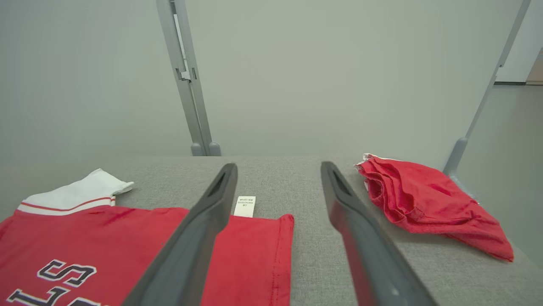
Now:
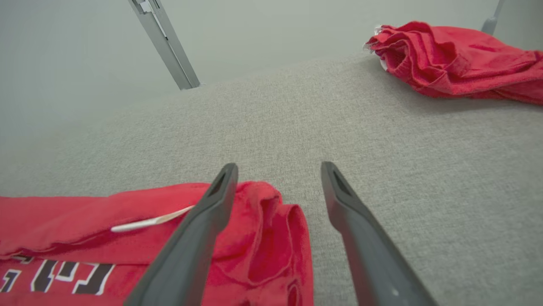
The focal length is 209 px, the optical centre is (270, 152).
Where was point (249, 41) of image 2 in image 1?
[263, 119]
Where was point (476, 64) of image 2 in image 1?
[429, 212]
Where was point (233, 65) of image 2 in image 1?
[244, 134]
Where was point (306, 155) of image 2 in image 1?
[301, 258]
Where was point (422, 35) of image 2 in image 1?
[394, 180]
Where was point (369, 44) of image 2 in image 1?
[357, 167]
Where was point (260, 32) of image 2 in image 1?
[274, 114]
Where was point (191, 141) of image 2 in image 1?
hidden
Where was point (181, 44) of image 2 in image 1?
[205, 110]
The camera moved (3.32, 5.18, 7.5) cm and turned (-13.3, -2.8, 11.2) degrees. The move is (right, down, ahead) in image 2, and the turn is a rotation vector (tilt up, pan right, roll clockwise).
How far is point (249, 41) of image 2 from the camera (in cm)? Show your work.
In image 1: (263, 119)
Lens distortion: small
With the camera's turn undone = (263, 119) rotated by (13.3, 2.8, -11.2) degrees = (261, 68)
Disparity in y = 68 - 41 = 27 px
Pixels from centre = 68 - 152 = -84 px
Depth = (focal length * move down - pixels from centre * move ahead) / disparity = (209 * 5.18 - (-84) * 7.5) / 27 = (1082.62 - (-630)) / 27 = 1712.62 / 27 = 63.4 cm
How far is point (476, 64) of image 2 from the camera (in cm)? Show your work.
In image 1: (429, 212)
Lens distortion: too large to triangulate
Depth ≈ 17.5 cm
